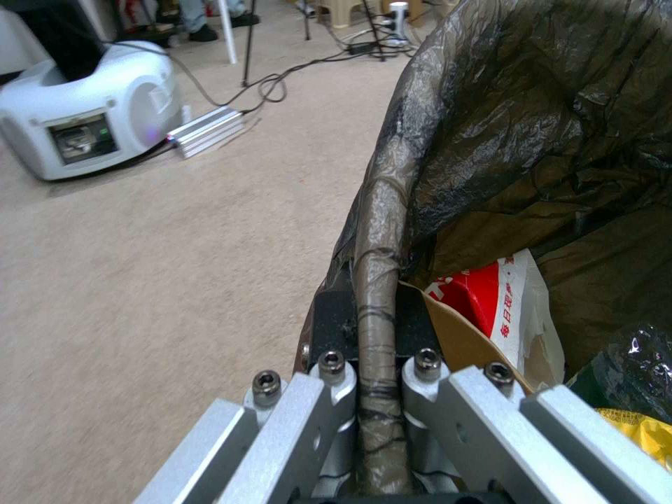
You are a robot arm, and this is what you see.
Q: Estimate, in the real 3D scene, the distance from the spot at (47, 94) to the spot at (40, 127).
A: 6.5 centimeters
Q: Can you tell how far the spot at (46, 137) is from the camera?
A: 84.6 centimeters
Q: Tell me the distance between the spot at (61, 105) and the spot at (29, 94).
A: 7.3 centimeters
Q: Of the spot at (29, 94) and the spot at (171, 437), which is a longer way from the camera?
A: The spot at (29, 94)
